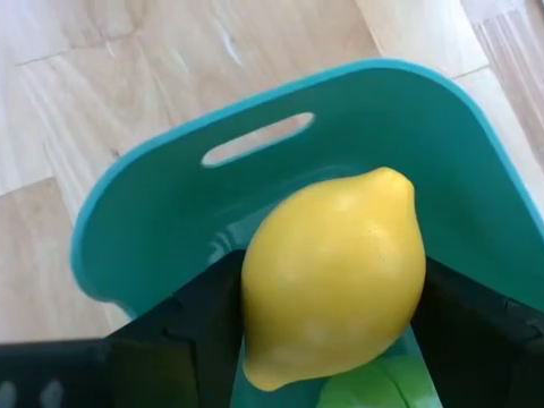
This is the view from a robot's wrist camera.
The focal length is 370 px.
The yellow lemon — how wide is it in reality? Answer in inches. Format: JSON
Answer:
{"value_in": 1.7}
